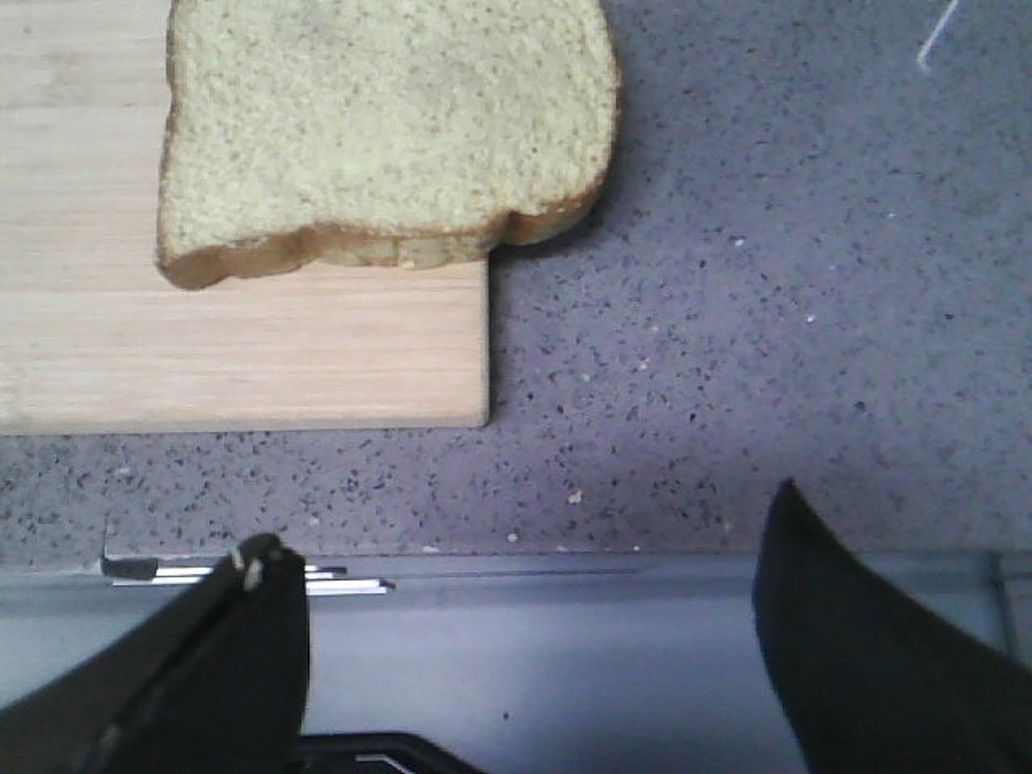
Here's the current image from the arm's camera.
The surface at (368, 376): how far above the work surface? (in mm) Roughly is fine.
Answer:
Around 16 mm
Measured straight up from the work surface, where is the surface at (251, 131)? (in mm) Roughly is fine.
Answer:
Around 33 mm
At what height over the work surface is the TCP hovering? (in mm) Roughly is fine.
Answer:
Around 122 mm
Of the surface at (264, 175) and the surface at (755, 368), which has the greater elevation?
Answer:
The surface at (264, 175)
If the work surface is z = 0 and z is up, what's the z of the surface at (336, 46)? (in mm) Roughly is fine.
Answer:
Around 32 mm
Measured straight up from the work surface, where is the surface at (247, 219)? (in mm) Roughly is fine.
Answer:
Around 33 mm
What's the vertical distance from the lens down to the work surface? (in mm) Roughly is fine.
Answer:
Around 243 mm
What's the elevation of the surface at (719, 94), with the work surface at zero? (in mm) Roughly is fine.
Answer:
Around 0 mm
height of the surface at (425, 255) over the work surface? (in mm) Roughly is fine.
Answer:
Around 24 mm
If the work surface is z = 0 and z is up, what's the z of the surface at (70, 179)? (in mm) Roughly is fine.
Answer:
Around 16 mm
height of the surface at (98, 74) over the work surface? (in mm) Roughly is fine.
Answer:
Around 16 mm
